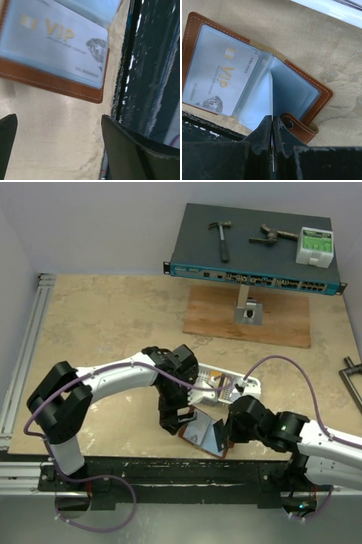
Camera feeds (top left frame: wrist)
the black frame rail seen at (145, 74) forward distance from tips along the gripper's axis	3.1 inches
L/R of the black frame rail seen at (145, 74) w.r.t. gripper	right
